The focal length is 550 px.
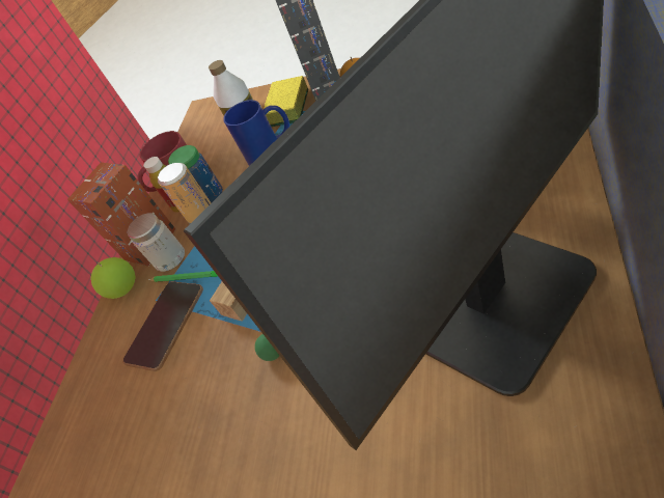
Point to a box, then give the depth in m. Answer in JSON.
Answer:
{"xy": [115, 206], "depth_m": 0.906}

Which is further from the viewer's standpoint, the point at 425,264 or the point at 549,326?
the point at 549,326

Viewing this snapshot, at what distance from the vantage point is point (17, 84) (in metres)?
1.074

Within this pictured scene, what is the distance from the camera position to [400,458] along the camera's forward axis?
0.628 metres

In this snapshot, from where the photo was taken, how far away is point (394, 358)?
53.7 centimetres

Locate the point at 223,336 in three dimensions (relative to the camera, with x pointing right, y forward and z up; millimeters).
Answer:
(-164, 826, -132)

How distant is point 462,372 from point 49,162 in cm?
93.4

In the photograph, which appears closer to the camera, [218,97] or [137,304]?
[137,304]

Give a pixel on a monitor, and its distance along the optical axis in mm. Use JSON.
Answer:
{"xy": [417, 206], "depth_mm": 472}

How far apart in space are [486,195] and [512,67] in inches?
4.96

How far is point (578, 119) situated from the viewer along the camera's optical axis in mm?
686

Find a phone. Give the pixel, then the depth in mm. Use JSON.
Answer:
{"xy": [163, 326], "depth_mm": 867}

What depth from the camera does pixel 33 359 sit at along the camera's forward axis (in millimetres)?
1043

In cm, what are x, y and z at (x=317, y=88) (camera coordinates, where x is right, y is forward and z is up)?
(-2.5, 97.9, 28.6)

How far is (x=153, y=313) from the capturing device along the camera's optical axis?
0.892 metres

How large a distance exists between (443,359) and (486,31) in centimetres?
38.8

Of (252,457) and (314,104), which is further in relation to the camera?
(252,457)

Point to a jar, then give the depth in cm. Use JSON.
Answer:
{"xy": [156, 242], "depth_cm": 90.6}

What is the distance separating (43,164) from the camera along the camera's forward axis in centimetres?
111.3

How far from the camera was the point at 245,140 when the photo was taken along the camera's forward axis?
3.312 feet

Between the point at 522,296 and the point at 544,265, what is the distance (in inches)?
2.21
